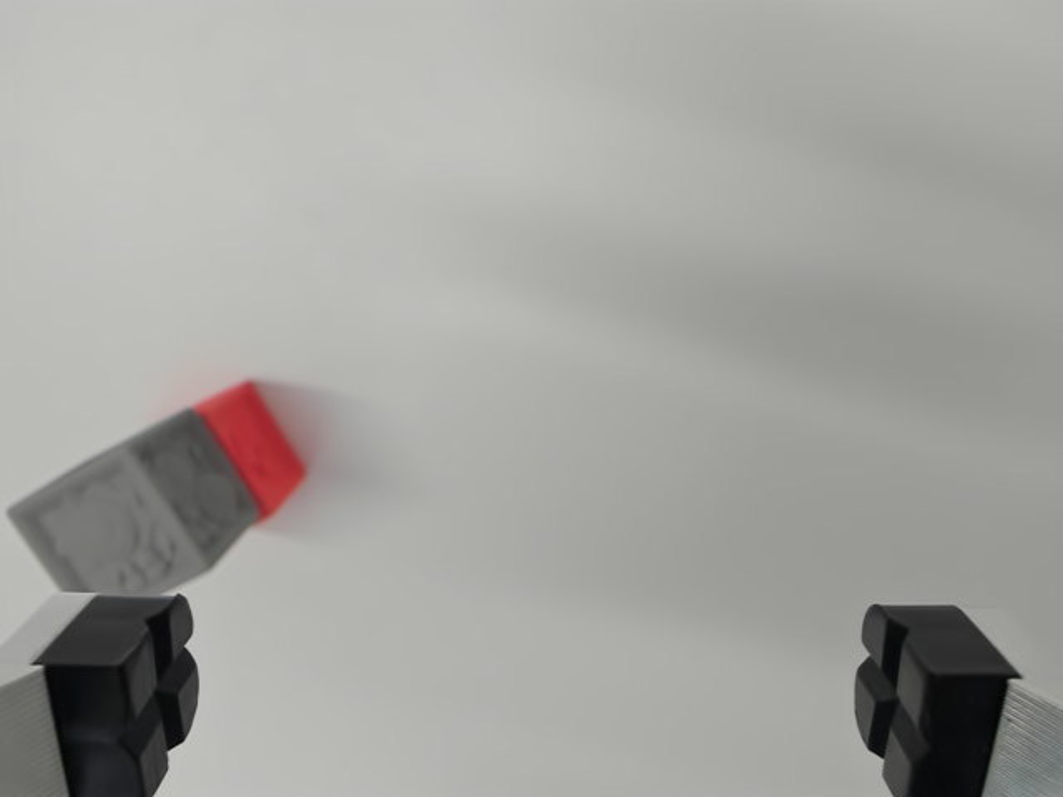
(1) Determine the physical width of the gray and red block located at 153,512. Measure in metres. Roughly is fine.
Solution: 0.05 m.
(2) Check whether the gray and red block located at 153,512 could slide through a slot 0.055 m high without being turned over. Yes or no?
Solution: No.
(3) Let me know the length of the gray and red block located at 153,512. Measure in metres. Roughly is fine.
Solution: 0.11 m.
